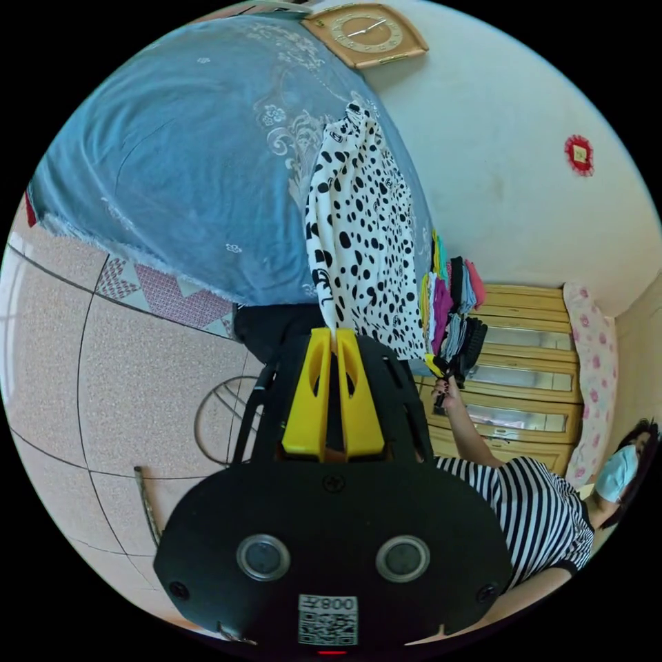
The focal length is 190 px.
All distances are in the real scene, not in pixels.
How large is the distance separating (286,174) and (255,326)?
45.9 cm

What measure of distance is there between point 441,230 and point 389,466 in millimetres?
1980

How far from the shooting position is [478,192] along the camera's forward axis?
93.3cm

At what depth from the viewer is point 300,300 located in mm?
497

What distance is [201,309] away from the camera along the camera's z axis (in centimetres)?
71.9

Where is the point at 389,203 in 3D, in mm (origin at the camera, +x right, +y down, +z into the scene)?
(209, -502, 614)

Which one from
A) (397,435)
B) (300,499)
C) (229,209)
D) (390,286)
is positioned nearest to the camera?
(300,499)

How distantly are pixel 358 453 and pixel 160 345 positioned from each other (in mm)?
888

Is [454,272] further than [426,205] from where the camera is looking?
Yes

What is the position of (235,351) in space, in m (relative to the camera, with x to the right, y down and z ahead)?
(-0.486, 0.071, 0.877)

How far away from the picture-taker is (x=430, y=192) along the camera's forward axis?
3.642ft

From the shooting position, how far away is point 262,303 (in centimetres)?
57.8

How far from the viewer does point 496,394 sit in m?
1.59

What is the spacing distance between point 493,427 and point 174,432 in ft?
8.66

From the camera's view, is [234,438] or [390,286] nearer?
[390,286]

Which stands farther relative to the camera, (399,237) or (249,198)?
(399,237)

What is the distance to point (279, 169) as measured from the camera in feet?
0.76

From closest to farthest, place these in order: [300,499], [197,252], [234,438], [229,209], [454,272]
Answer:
[300,499], [229,209], [197,252], [234,438], [454,272]

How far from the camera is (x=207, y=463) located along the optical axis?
768 mm

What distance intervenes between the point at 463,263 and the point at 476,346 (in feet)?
2.64

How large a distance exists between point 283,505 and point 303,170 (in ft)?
1.41

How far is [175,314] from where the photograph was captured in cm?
63.1

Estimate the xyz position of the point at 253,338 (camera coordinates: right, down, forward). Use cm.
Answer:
(-26.2, 0.4, 59.4)
